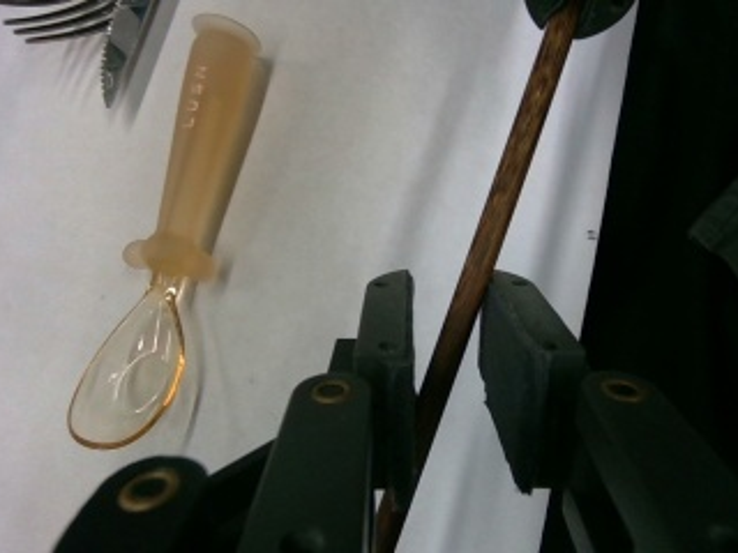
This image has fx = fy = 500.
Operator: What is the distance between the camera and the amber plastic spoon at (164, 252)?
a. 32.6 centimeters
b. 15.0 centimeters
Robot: b.
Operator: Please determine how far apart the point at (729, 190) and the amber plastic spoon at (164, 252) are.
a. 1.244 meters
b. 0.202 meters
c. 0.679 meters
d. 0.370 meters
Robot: b.
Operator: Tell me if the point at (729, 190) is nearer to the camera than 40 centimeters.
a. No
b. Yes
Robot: b.
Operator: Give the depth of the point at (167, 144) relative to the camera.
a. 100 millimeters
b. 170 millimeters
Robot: b.
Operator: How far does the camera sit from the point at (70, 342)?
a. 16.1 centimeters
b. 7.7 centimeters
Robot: a.
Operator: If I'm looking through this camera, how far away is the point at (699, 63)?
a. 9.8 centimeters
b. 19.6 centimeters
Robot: b.
